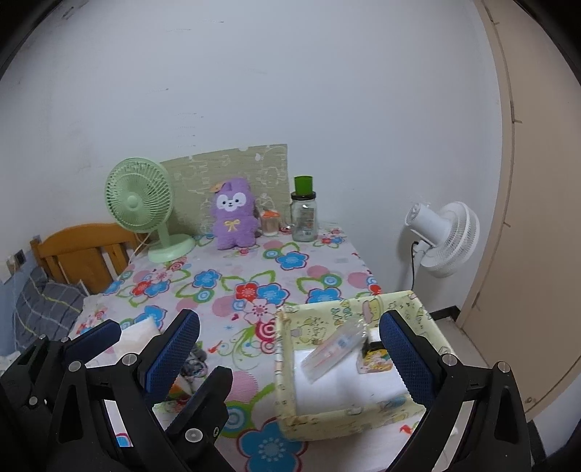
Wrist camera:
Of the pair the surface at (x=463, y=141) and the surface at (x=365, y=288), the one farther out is the surface at (x=463, y=141).
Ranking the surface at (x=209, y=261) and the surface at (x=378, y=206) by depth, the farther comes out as the surface at (x=378, y=206).
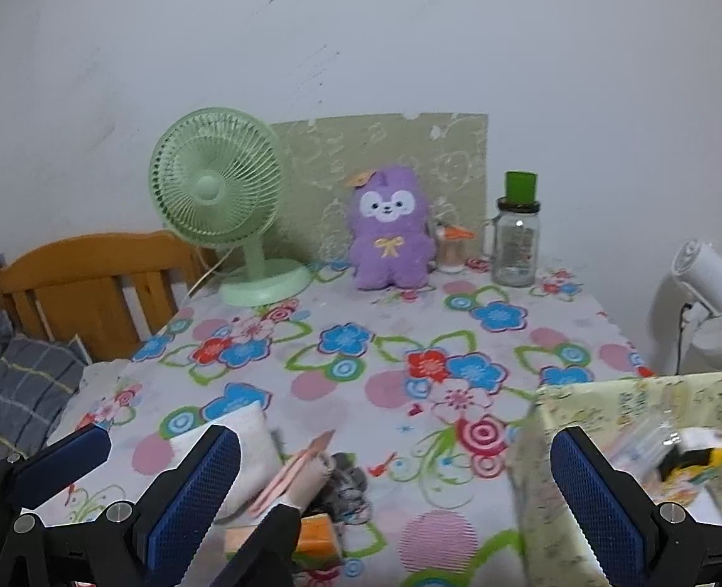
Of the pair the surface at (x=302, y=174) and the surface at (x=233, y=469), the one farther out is the surface at (x=302, y=174).
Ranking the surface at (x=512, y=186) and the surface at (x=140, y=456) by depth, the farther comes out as the surface at (x=512, y=186).
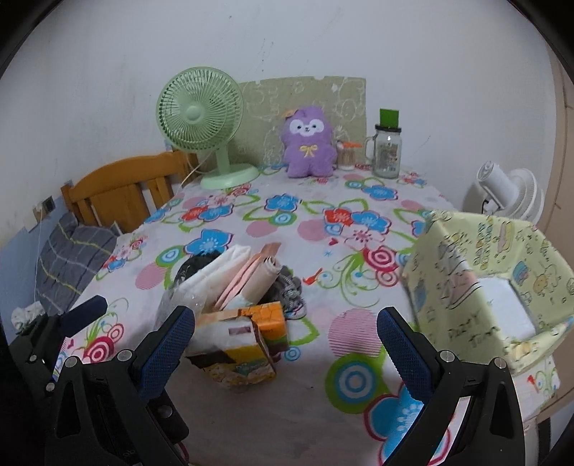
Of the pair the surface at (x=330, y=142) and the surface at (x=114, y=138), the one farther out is the surface at (x=114, y=138).
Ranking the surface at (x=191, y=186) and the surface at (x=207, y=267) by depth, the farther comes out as the surface at (x=191, y=186).
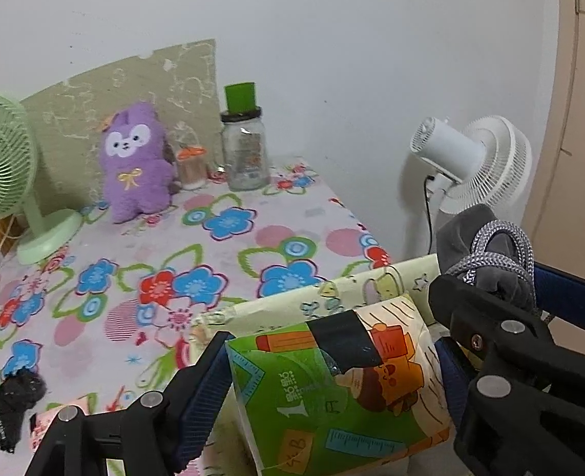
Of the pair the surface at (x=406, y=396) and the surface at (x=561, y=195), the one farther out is the surface at (x=561, y=195).
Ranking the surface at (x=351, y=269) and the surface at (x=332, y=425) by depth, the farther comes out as the surface at (x=351, y=269).
